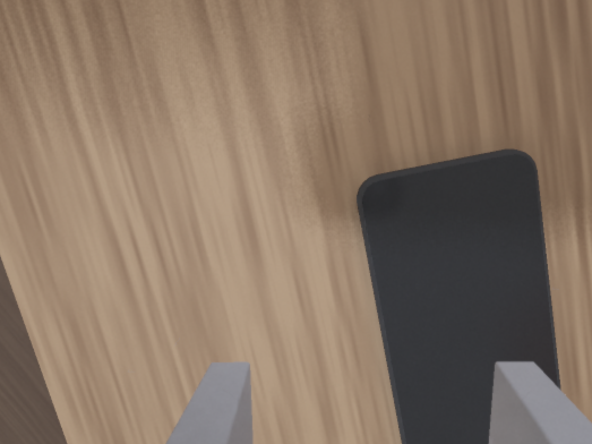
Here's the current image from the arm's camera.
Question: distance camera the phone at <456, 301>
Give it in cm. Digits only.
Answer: 21.7

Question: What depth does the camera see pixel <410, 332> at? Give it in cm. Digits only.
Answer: 22.1

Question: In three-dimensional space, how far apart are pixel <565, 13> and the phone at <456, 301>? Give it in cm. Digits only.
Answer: 12.9

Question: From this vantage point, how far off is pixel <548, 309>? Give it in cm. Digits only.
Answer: 21.5

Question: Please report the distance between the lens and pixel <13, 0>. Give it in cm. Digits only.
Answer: 20.6

